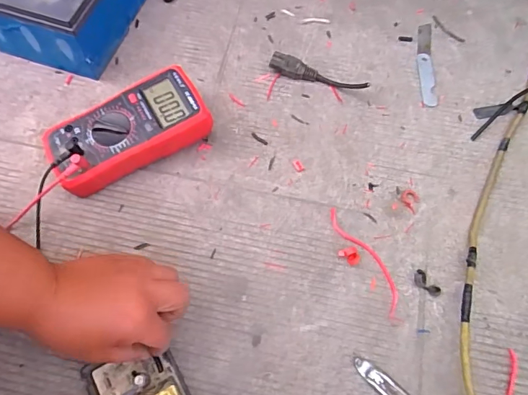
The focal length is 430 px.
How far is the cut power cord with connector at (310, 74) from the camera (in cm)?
56.9
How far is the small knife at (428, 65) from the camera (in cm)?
59.5
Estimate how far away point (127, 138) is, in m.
0.483
